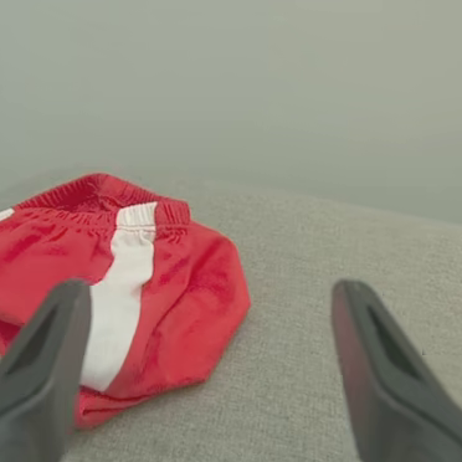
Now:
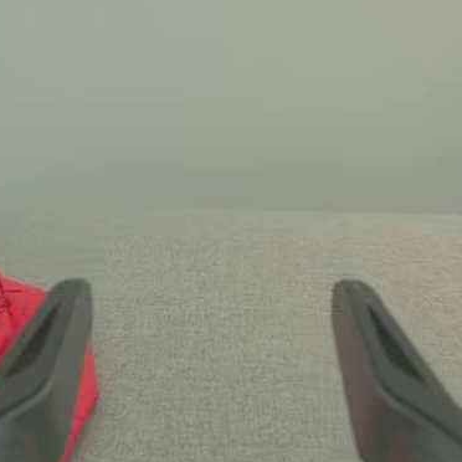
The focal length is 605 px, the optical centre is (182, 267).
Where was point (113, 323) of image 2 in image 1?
[256, 265]
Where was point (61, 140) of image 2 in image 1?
[197, 125]
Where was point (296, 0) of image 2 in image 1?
[433, 32]
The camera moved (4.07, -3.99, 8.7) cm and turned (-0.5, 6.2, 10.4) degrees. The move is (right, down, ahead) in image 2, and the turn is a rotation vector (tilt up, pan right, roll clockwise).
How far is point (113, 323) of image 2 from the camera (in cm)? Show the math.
In image 1: (256, 265)
Lens distortion: small
Corrected for the turn = (256, 265) rotated by (0.5, -6.2, -10.4) degrees = (188, 252)
Shift in x = 188 - 113 = 75 px
Pixels from centre = 188 - 182 = 6 px
Depth = (focal length * move right - pixels from centre * move ahead) / shift = (605 * 4.07 - 6 * 8.7) / 75 = (2462.35 - 52.2) / 75 = 2410.15 / 75 = 32.1 cm
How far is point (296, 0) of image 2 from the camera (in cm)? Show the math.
In image 1: (433, 32)
Lens distortion: small
Corrected for the turn = (433, 32) rotated by (0.5, -6.2, -10.4) degrees = (316, 0)
Shift in x = 316 - 296 = 20 px
Pixels from centre = 316 - 182 = 134 px
Depth = (focal length * move right - pixels from centre * move ahead) / shift = (605 * 4.07 - 134 * 8.7) / 20 = (2462.35 - 1165.8) / 20 = 1296.55 / 20 = 64.8 cm
